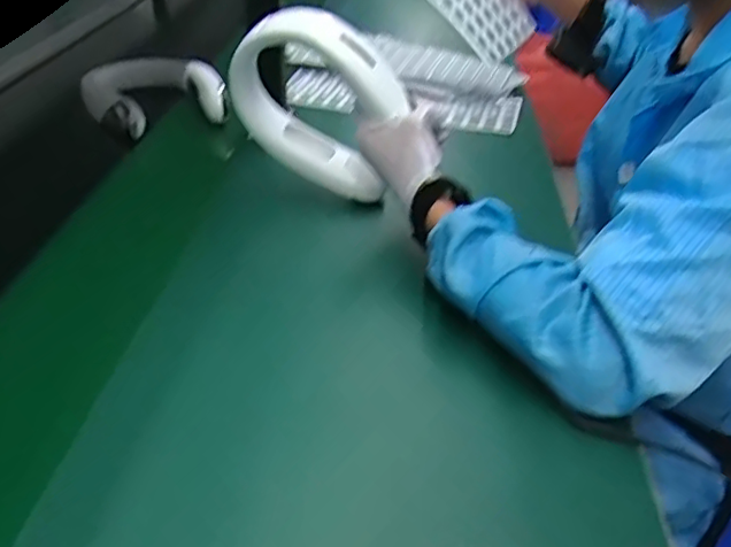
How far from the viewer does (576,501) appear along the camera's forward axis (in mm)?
676

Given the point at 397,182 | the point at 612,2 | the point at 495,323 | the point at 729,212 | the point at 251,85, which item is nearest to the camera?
the point at 729,212

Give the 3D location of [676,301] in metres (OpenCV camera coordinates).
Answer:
(0.210, 0.019, 0.451)

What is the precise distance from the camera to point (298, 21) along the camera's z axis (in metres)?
0.612

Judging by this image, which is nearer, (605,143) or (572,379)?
(572,379)

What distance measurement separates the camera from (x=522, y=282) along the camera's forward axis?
50.5cm

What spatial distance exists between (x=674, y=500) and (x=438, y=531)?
0.244 m

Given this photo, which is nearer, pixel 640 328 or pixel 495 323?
pixel 640 328

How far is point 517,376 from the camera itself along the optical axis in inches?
21.59

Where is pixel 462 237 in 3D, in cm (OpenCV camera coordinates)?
(7.9, -3.0, 54.5)

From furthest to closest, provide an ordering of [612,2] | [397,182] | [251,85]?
[612,2] → [251,85] → [397,182]

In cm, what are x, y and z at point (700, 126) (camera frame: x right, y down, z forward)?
(24.1, -10.5, 48.0)

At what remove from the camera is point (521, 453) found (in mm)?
697

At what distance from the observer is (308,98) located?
3.303ft

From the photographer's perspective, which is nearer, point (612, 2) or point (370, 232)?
point (370, 232)

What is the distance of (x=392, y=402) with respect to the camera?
74.0 cm

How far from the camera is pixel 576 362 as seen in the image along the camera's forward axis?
0.467 m

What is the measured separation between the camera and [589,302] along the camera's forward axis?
471 mm

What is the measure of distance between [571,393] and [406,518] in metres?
0.329

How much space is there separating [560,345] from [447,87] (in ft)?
2.094

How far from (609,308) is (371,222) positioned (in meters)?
0.318

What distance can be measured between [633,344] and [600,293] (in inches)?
1.61

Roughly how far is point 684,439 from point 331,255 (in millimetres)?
407
